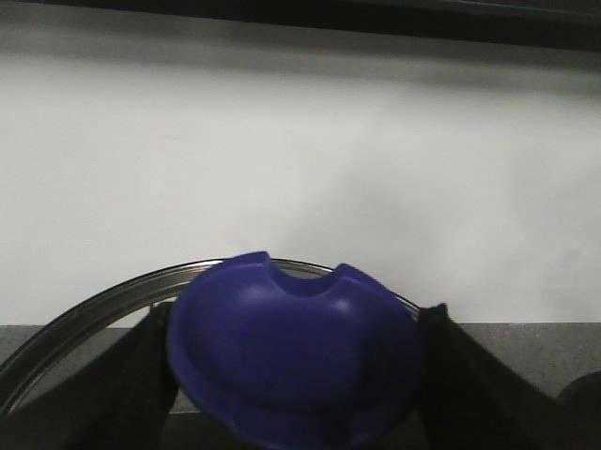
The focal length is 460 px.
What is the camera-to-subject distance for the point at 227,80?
1.133 feet

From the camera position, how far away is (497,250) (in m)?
0.465

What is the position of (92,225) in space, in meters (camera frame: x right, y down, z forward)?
(-0.177, 0.016, 0.396)

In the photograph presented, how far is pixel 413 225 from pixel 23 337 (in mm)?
379

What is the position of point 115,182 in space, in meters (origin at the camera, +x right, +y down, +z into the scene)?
(-0.151, -0.020, 0.377)

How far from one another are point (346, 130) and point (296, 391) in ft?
0.983

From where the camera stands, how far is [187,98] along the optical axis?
13.72 inches

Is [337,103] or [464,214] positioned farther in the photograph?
[464,214]

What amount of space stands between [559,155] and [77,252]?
17.11 inches

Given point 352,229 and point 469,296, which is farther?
point 469,296

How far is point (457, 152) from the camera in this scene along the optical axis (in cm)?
40.2

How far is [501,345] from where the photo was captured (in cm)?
49.0

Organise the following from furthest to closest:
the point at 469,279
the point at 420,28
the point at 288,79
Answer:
1. the point at 469,279
2. the point at 288,79
3. the point at 420,28

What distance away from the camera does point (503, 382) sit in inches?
3.11

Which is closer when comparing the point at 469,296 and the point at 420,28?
the point at 420,28

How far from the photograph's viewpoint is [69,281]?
42.6 centimetres

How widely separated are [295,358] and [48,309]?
0.416m

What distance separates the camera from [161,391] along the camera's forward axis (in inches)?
3.86

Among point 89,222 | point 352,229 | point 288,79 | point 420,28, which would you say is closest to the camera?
point 420,28

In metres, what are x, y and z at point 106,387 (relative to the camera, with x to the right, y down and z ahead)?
(-0.031, 0.029, 0.075)

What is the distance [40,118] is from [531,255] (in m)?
0.458

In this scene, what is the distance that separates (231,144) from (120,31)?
4.35 inches

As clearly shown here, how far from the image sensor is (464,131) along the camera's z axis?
393 millimetres
